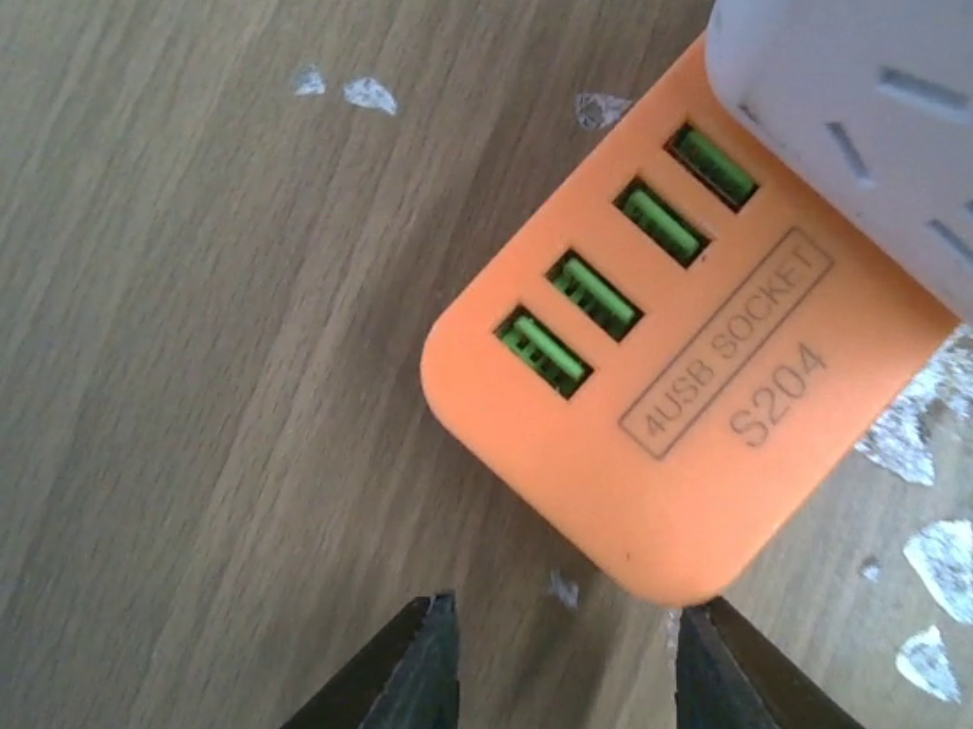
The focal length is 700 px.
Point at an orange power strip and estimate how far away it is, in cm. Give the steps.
Location: (668, 357)
Edge pixels: (542, 205), (829, 470)
Size in the image = √((829 − 542)² + (470 − 205)²) = 391 px
Real size ≈ 4.7 cm
Depth = focal length × real size ÷ size in the image = 700 × 4.7 ÷ 391 = 8.4 cm
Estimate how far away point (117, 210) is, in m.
0.12
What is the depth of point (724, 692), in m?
0.08
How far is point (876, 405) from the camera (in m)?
0.08
